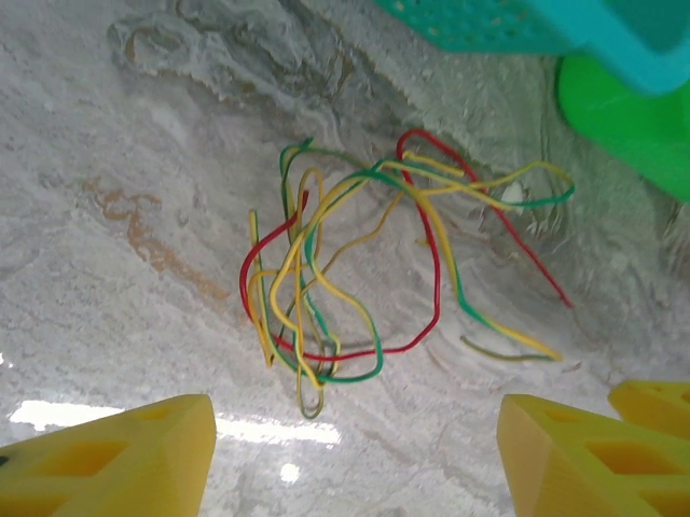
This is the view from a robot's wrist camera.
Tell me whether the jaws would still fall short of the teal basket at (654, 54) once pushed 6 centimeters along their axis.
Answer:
Yes
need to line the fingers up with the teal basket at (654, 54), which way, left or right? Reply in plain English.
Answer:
Relative to the end effector, the teal basket at (654, 54) falls on the right.
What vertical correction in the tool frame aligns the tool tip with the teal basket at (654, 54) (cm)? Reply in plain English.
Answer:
Viewed through the wrist-mounted camera, the teal basket at (654, 54) is displaced vertically from the gripper's boresight by 7.3 centimeters up.
